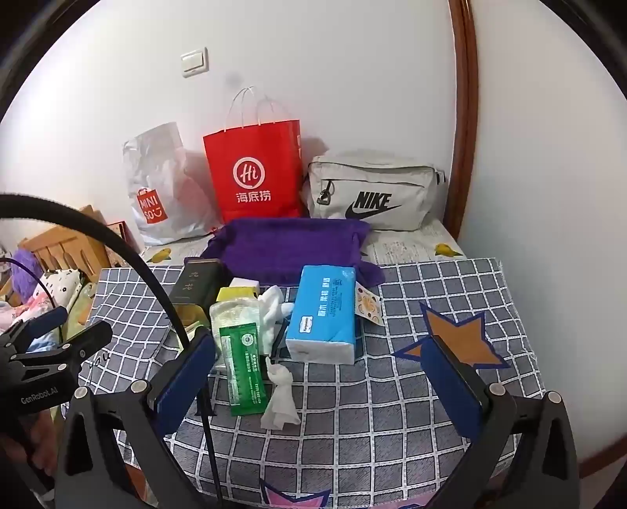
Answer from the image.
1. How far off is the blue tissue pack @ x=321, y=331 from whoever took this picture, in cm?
About 30.0 centimetres from the camera.
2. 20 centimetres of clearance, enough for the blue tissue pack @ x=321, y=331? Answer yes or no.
yes
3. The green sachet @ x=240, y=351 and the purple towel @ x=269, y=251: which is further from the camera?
The purple towel, by depth.
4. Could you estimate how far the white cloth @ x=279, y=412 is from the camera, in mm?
The white cloth @ x=279, y=412 sits about 251 millimetres away.
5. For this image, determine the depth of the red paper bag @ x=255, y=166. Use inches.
Close to 21.4 inches.
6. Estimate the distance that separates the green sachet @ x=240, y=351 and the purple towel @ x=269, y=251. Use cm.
Straight line: 28.2 centimetres.
